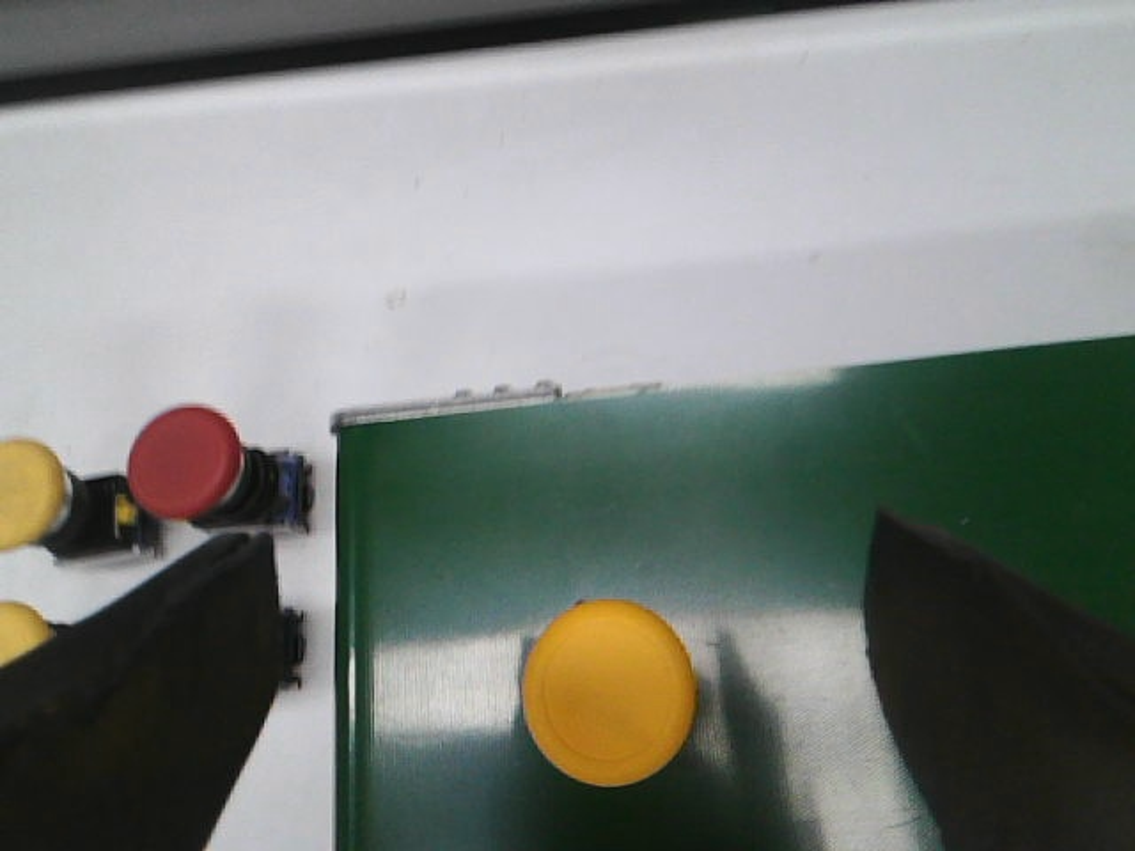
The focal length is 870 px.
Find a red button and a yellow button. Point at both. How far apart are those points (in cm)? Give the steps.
Red button: at (183, 468), depth: about 28.3 cm
Yellow button: at (609, 672), depth: about 19.3 cm
Difference across the image: about 13.9 cm
Depth difference = 28.3 - 19.3 = 9.0 cm
Straight-line distance = sqrt(difference across the image^2 + depth difference^2) = sqrt(13.9^2 + 9.0^2) = 16.6 cm
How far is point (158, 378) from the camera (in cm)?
37.5
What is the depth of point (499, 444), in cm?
28.1
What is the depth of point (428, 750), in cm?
25.7
